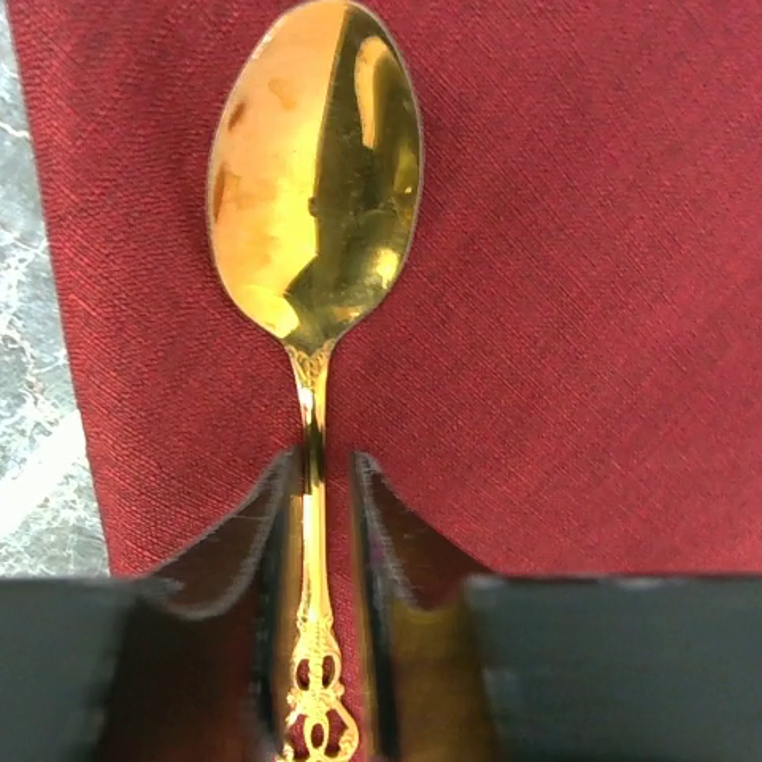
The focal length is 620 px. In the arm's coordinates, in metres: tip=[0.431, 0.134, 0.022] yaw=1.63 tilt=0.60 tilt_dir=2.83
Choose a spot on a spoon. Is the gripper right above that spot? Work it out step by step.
Spoon: at (315, 167)
Where the gripper would land: (321, 463)
Error right in the picture ≈ -0.003 m
Error up in the picture ≈ 0.068 m
Picture right, in the arm's axes = (cos(yaw), sin(yaw)) = (cos(1.63), sin(1.63)) = (-0.059, 0.998)
Picture up, in the arm's axes = (-sin(yaw), cos(yaw)) = (-0.998, -0.059)
Move = error right * picture right + error up * picture up = -0.003 * (-0.059, 0.998) + 0.068 * (-0.998, -0.059) = (-0.068, -0.007) m
Target = tip + move = (0.431, 0.134) + (-0.068, -0.007) = (0.363, 0.127) m
Distance to move = sqrt((-0.068)^2 + (-0.007)^2) = 0.068 m
Lined up (within 0.02 m)? 0.068 >= 0.02, so no
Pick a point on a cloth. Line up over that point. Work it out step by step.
Cloth: at (594, 377)
Where the gripper would land: (321, 463)
Error right in the picture ≈ 0.074 m
Error up in the picture ≈ 0.016 m
Picture right, in the arm's axes = (cos(yaw), sin(yaw)) = (cos(1.63), sin(1.63)) = (-0.059, 0.998)
Picture up, in the arm's axes = (-sin(yaw), cos(yaw)) = (-0.998, -0.059)
Move = error right * picture right + error up * picture up = 0.074 * (-0.059, 0.998) + 0.016 * (-0.998, -0.059) = (-0.020, 0.073) m
Target = tip + move = (0.431, 0.134) + (-0.020, 0.073) = (0.411, 0.207) m
Distance to move = sqrt((-0.020)^2 + 0.073^2) = 0.076 m
Lined up before moving (within 0.02 m)? 0.076 >= 0.02, so no
